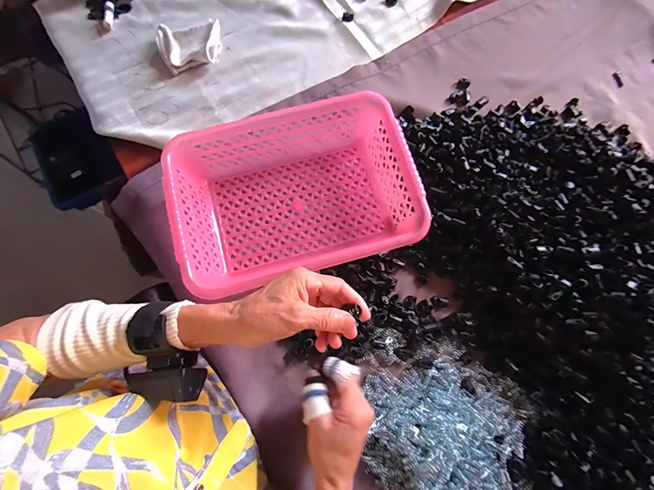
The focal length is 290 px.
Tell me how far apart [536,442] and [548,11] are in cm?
71.8

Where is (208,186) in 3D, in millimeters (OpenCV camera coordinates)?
(-181, -88, 435)

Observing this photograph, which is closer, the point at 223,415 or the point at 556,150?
the point at 223,415

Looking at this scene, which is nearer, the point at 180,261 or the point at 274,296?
the point at 274,296

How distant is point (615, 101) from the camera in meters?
0.481

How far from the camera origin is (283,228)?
1.399 ft

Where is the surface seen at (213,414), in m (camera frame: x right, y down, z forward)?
(-0.132, 0.197, 0.333)

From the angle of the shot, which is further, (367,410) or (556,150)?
(556,150)

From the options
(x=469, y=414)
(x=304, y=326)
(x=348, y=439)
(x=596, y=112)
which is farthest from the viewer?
(x=596, y=112)

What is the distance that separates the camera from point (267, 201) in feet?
1.427

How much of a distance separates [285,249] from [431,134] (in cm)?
28.3

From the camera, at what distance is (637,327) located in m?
0.333

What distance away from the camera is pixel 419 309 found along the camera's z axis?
40.1 centimetres

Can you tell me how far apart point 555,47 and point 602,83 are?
10.2 cm

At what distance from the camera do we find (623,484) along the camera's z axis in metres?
0.327

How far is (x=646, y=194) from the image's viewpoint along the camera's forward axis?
367mm

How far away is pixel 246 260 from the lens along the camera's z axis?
0.415 metres

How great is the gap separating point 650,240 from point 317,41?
22.07 inches

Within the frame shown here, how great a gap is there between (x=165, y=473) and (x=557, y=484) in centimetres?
43.5

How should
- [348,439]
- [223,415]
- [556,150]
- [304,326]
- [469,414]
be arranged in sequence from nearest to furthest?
1. [304,326]
2. [348,439]
3. [223,415]
4. [469,414]
5. [556,150]

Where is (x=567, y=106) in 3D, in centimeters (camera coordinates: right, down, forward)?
(40.5, -23.3, 48.2)

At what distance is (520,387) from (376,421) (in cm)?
19.6

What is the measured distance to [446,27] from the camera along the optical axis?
513 mm
